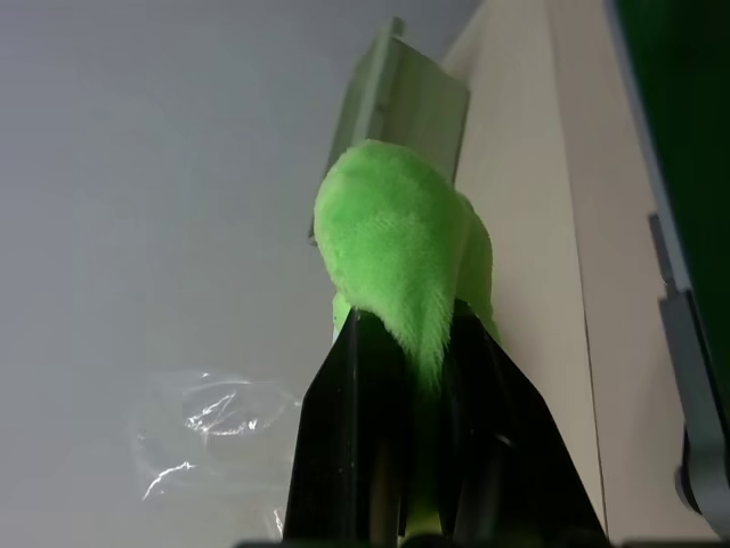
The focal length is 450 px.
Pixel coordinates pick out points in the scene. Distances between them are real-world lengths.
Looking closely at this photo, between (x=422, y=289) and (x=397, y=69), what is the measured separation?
0.547 meters

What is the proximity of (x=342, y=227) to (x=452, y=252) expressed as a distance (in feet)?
0.066

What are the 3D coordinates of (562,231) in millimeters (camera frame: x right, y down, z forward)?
(165, -38, 371)

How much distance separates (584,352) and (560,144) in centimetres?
19.8

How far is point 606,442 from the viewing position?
10.89 inches

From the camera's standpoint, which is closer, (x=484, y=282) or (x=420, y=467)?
(x=420, y=467)

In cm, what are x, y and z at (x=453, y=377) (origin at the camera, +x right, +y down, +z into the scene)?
(1.2, 1.4, 6.2)

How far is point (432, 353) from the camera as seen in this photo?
2.58 inches

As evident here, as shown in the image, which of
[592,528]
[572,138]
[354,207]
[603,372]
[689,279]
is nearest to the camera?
[592,528]

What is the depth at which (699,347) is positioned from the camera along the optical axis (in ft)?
0.541

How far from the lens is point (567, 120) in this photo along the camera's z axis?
1.337 feet

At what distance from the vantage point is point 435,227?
7.5 centimetres

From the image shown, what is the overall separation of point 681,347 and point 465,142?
0.464 meters

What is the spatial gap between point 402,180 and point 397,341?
0.099 feet

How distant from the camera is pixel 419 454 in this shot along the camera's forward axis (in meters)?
0.066

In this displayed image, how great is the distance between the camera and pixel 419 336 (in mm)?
66

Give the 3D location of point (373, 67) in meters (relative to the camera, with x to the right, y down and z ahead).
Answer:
(0.012, -0.254, 0.543)

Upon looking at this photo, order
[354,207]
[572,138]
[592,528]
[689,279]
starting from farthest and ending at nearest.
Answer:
[572,138] > [689,279] > [354,207] > [592,528]

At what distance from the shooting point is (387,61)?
1.746 ft

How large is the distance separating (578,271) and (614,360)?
3.10 inches

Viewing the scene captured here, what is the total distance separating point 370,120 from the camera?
0.513 metres

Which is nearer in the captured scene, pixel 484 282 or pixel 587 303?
pixel 484 282

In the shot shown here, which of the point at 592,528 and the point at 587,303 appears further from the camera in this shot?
the point at 587,303
